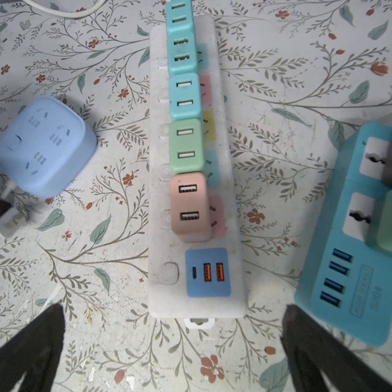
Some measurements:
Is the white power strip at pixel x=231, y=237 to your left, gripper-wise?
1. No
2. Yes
1
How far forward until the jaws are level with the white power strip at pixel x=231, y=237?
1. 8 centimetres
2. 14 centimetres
1
